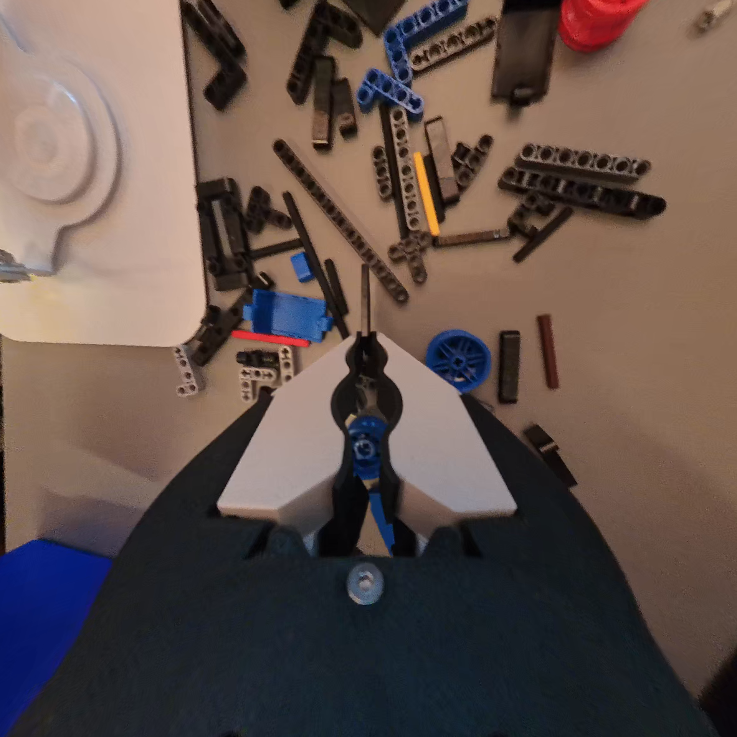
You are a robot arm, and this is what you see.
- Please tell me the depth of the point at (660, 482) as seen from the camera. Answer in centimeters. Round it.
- 16 cm
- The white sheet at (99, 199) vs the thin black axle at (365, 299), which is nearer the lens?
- the thin black axle
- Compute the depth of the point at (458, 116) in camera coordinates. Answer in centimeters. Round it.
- 15 cm
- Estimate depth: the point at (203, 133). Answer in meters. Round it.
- 0.17 m
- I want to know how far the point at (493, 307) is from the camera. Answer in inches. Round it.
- 6 in
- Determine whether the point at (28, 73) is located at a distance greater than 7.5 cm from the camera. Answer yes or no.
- yes
